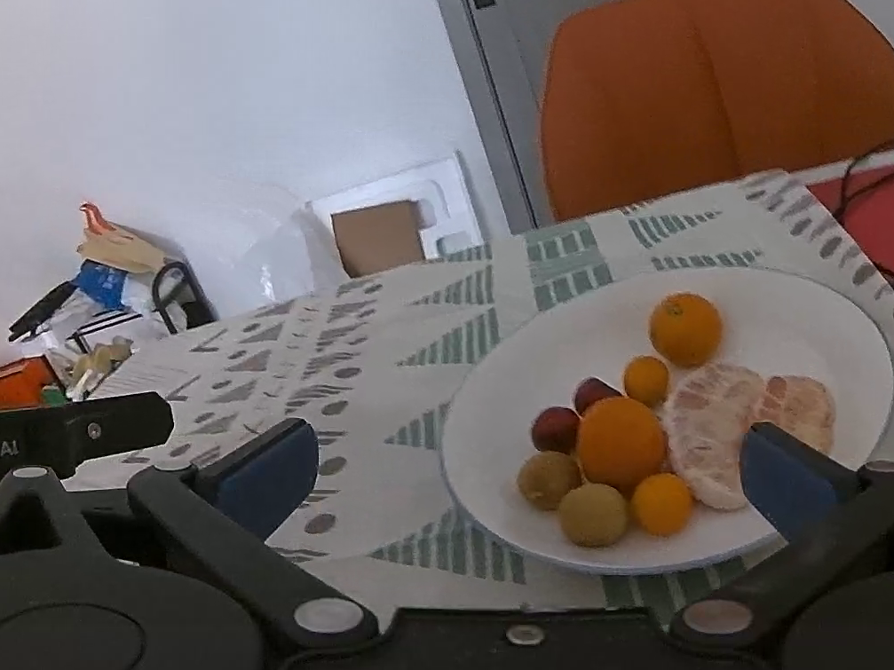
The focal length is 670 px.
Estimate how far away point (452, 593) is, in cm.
25.4
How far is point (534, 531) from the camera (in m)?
0.248
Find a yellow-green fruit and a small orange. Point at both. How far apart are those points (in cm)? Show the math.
Yellow-green fruit: at (592, 511), depth ~ 24.4 cm
Small orange: at (685, 323), depth ~ 32.9 cm
Difference in the image plane ~ 8.6 cm
Depth difference = 32.9 - 24.4 = 8.5 cm
Straight-line distance = sqrt(difference in the image plane**2 + depth difference**2) = sqrt(8.6**2 + 8.5**2) = 12.1 cm
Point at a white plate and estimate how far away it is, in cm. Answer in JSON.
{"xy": [784, 323], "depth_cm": 31.7}
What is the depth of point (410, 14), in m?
1.603
